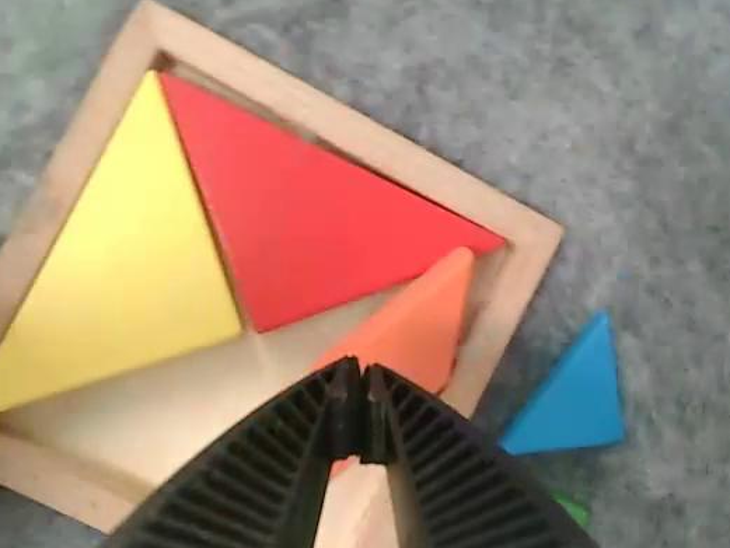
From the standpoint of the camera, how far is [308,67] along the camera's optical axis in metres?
0.176

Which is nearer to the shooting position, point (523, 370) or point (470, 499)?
point (470, 499)

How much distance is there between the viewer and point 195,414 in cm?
17.4

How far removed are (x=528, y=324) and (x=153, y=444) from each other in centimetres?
10.8

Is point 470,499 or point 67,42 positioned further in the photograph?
point 67,42

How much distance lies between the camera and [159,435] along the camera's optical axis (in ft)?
0.570

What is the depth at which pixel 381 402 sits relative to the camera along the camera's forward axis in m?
0.113

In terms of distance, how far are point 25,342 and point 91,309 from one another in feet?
0.059

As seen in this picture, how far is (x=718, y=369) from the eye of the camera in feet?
0.593

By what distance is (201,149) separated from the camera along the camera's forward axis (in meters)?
0.163

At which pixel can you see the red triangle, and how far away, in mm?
(315, 216), 165 mm

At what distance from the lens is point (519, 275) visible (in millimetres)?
169

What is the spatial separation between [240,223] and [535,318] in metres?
0.086

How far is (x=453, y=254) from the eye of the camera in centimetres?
16.5

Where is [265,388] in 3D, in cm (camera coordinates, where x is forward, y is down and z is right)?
(17.5, 3.1, -2.7)

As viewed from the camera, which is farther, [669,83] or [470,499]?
[669,83]

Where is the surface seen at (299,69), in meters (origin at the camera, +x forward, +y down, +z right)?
(0.175, -0.056, -0.018)

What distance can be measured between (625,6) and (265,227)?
0.120m

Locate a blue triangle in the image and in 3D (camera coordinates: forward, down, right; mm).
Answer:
(575,397), at (171, 33, 57)
